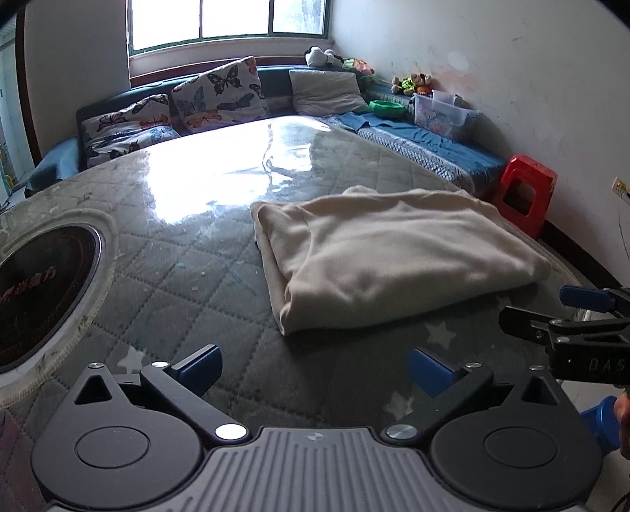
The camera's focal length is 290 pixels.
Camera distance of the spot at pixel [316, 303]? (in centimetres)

18.0 cm

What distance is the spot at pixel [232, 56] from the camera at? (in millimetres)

2009 mm

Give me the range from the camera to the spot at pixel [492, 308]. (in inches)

8.9 in

